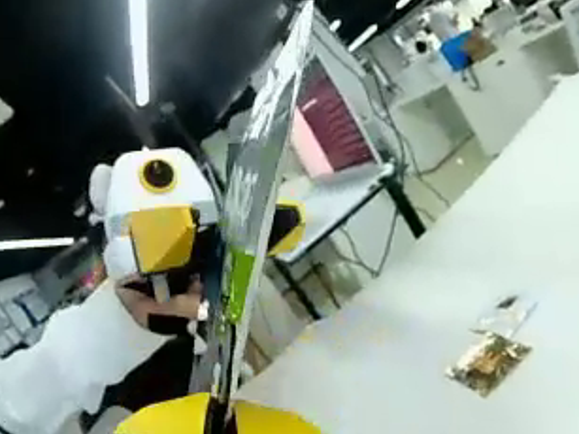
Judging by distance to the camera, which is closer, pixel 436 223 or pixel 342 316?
pixel 342 316

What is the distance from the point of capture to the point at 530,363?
29.0cm

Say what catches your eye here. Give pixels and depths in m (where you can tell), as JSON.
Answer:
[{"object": "small gold packet", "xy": [483, 361], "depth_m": 0.336}, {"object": "thin flat sachet", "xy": [249, 238]}, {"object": "white sleeve", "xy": [49, 351]}, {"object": "white table", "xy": [540, 291], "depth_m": 0.361}]

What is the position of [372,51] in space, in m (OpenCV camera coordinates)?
(1.237, -2.305, 5.226)

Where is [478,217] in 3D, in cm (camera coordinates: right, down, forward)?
(31.6, 0.2, 61.2)

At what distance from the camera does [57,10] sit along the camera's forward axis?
2.104 m

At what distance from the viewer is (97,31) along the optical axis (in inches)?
101.85

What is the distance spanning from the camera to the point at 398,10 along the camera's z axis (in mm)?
4987

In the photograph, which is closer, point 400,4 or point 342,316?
point 342,316

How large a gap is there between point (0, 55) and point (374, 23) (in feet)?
15.272

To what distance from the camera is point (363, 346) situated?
1.656ft

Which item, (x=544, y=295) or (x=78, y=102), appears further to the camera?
(x=78, y=102)

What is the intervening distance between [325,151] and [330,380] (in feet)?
1.680

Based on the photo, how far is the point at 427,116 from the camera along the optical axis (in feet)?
11.534

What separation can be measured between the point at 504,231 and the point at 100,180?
521mm

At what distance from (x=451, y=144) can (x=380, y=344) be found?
3.530 m

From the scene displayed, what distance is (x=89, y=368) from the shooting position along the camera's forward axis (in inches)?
11.43

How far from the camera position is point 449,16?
336.8 centimetres
